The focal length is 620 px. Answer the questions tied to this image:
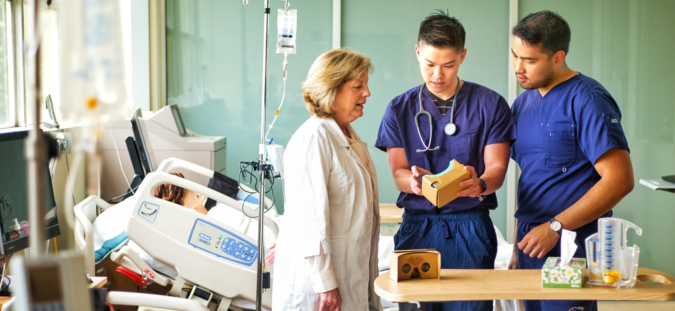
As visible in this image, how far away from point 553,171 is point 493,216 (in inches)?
97.8

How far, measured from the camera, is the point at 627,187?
1.91m

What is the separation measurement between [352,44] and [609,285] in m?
3.01

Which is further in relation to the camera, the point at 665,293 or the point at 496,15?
the point at 496,15

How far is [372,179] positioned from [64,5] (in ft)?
5.67

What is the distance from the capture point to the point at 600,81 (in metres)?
4.36

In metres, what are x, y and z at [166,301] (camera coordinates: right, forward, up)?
(-0.52, 1.90, -0.44)

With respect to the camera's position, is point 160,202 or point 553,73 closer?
point 553,73

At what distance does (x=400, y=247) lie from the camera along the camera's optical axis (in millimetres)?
2132

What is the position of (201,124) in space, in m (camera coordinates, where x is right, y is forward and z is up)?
(-0.96, 4.47, 0.22)

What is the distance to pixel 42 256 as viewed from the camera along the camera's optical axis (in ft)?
0.93

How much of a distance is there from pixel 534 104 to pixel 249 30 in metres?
2.71

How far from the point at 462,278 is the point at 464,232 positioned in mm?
283

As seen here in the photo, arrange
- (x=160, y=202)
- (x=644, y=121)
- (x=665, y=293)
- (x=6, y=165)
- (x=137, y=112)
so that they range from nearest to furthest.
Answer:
1. (x=665, y=293)
2. (x=6, y=165)
3. (x=160, y=202)
4. (x=137, y=112)
5. (x=644, y=121)

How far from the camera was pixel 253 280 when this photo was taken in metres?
2.61

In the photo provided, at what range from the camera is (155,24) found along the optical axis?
14.2 ft

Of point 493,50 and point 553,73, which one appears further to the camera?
point 493,50

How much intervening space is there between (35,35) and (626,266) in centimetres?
176

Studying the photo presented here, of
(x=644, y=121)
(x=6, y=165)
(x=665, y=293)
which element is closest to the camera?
(x=665, y=293)

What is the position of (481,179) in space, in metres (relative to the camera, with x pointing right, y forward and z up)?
(0.47, 2.02, -0.08)

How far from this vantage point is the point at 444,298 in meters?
1.64

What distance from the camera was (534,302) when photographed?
2.08m

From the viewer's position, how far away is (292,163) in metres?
1.86
